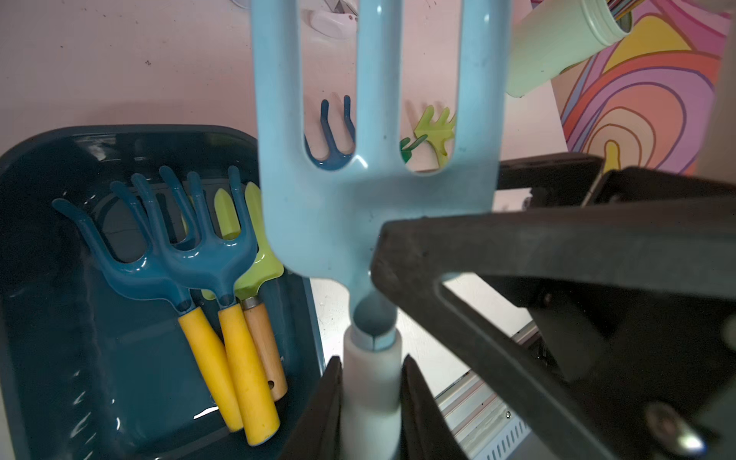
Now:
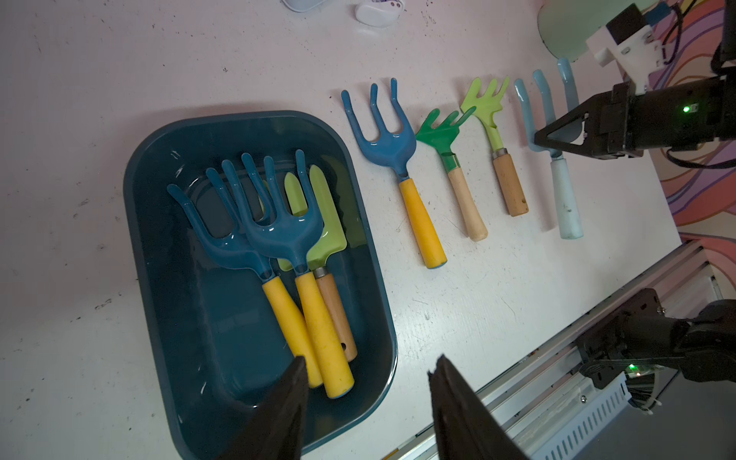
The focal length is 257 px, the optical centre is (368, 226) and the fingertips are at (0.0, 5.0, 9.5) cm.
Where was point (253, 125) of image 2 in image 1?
[177, 136]
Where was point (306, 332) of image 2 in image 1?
[228, 372]
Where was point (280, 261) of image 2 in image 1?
[202, 290]
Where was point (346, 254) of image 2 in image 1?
[282, 281]
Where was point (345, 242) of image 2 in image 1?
[282, 268]
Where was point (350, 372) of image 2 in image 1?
[275, 414]
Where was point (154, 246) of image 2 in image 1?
[28, 272]
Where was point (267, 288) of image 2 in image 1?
[184, 322]
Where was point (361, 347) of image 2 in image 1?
[293, 379]
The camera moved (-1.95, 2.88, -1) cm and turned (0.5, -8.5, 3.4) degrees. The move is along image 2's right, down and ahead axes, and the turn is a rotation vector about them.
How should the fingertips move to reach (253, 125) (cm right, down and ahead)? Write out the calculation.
Same point in image 1: (177, 136)
Lens distortion: small
With the camera's turn undone = (177, 136) rotated by (-0.5, 8.5, -3.4) degrees = (227, 156)
Parallax in y = 156 − 125 = 31 px
Pixels from centre = 156 − 226 = -70 px
Depth = (focal length × move down − pixels from centre × move ahead) ÷ parallax = (257 × 2.88 − (-70) × (-1)) ÷ 31 = (740.16 − 70) ÷ 31 = 670.16 ÷ 31 = 21.6 cm
Right of the camera ≈ -9.6 cm
Down from the camera ≈ -7.9 cm
Offset = (right, down, depth) − fingertips = (-9.6, -7.9, 21.6) − (0.0, 5.0, 9.5) = (-9.6, -12.9, 12.1) cm
Between the fingers? no
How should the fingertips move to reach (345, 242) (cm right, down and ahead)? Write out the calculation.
Same point in image 1: (282, 268)
Lens distortion: small
With the camera's turn undone = (282, 268) rotated by (-0.5, 8.5, -3.4) degrees = (325, 272)
Parallax in y = 272 − 242 = 30 px
Pixels from centre = 272 − 226 = 46 px
Depth = (focal length × move down − pixels from centre × move ahead) ÷ parallax = (257 × 2.88 − 46 × (-1)) ÷ 30 = (740.16 − (-46)) ÷ 30 = 786.16 ÷ 30 = 26.2 cm
Right of the camera = (x − centre x) × depth ÷ focal length = (345 − 368) × 26.2 ÷ 257 = -2.3 cm
Down from the camera = (y − centre y) × depth ÷ focal length = (242 − 226) × 26.2 ÷ 257 = 1.6 cm
Offset = (right, down, depth) − fingertips = (-2.3, 1.6, 26.2) − (0.0, 5.0, 9.5) = (-2.3, -3.4, 16.7) cm
Between the fingers? no
